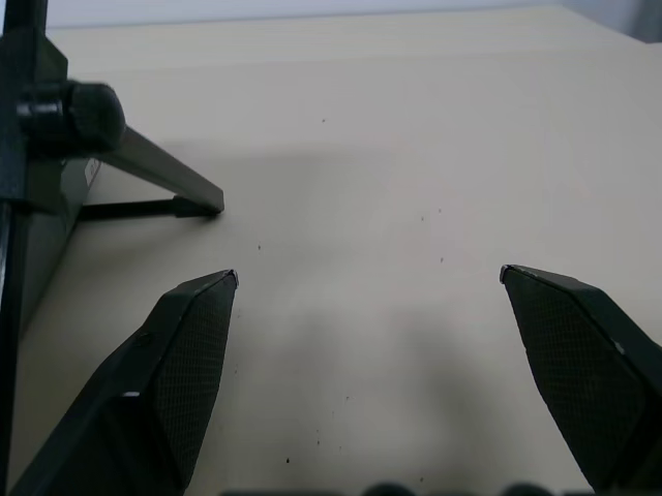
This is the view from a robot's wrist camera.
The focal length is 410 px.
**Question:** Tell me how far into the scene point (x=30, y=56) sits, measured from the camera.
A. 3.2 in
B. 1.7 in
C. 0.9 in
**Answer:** A

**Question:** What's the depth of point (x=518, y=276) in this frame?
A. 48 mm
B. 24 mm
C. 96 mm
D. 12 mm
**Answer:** C

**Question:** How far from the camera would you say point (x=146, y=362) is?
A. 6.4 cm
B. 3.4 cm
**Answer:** A

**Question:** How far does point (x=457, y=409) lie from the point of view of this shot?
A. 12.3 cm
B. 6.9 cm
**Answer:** A

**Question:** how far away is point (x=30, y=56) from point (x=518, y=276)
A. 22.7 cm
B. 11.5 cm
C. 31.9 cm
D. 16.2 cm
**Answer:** B

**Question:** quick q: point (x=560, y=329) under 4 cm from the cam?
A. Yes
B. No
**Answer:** B

